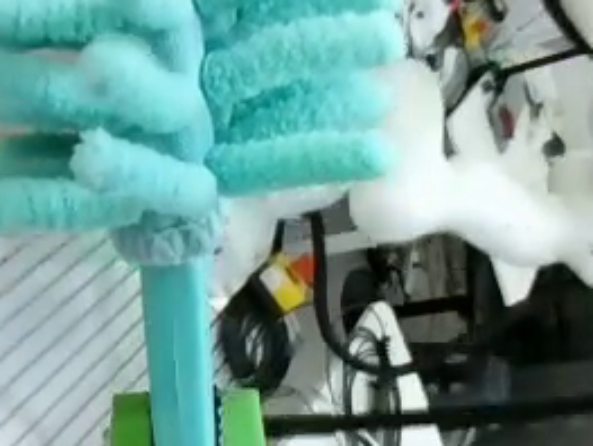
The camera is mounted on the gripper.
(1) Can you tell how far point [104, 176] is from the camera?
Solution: 9.7cm
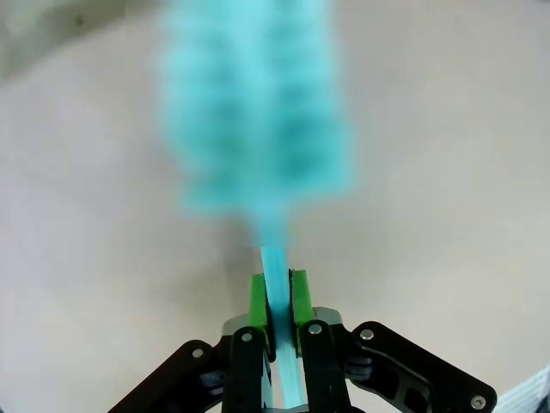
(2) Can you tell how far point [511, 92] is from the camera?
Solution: 17.5cm
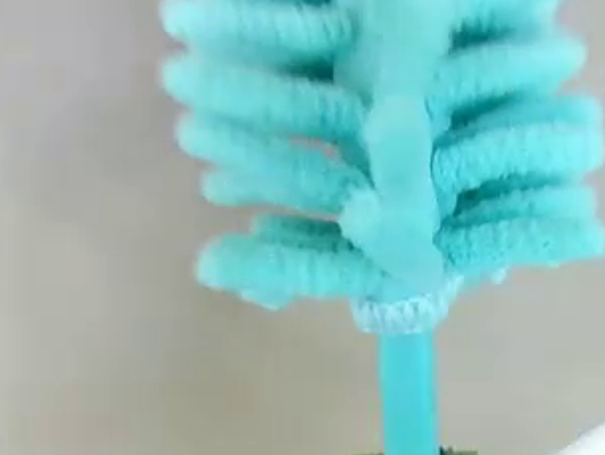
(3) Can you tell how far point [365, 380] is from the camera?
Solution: 30.7cm
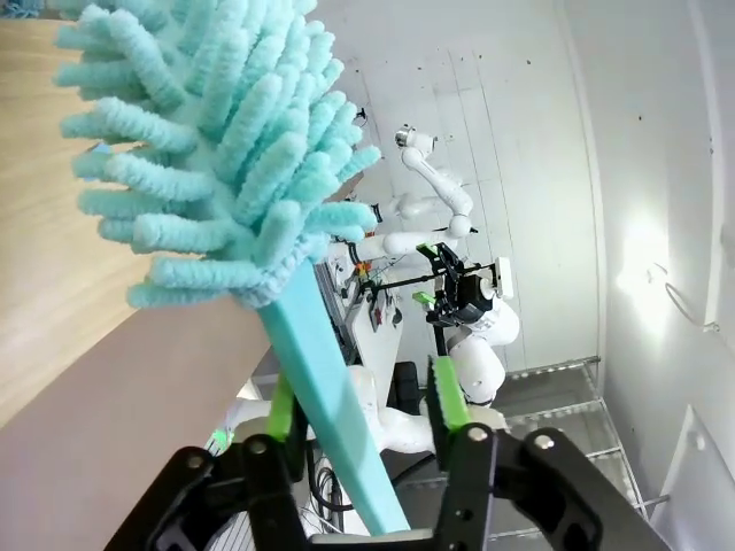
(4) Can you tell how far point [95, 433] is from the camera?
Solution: 48.1cm
